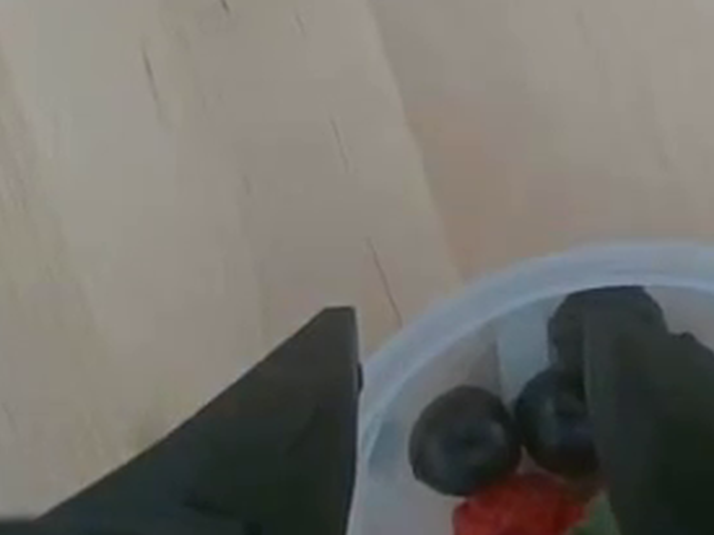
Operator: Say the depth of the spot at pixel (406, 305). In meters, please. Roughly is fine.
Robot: The depth is 0.21 m.
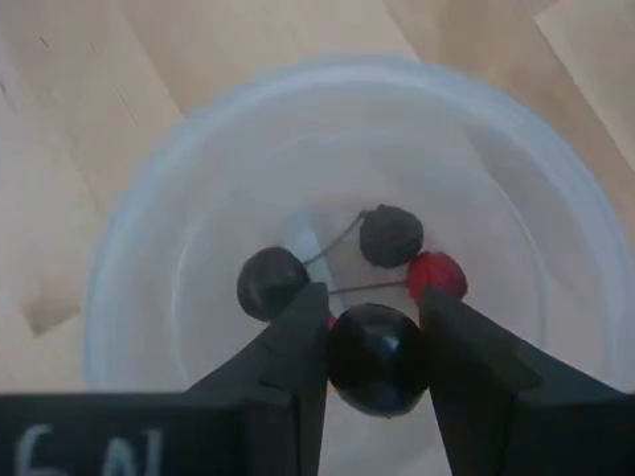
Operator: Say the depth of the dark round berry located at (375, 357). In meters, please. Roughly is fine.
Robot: The depth is 0.09 m.
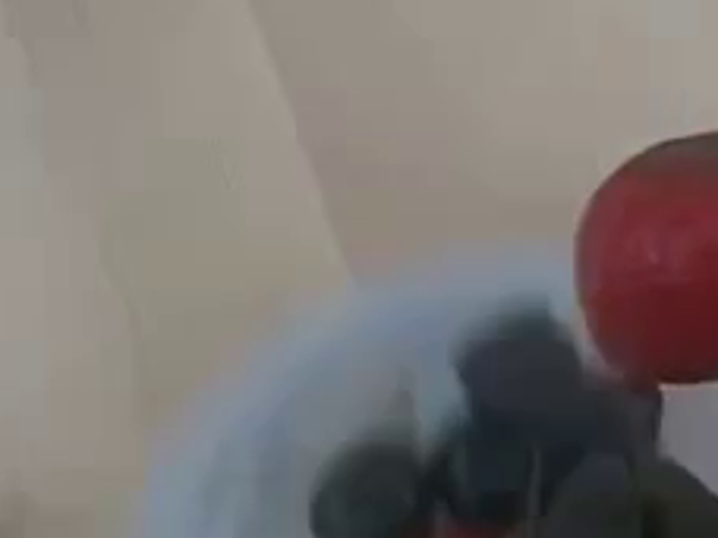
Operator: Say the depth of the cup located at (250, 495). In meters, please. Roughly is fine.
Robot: The depth is 0.23 m.
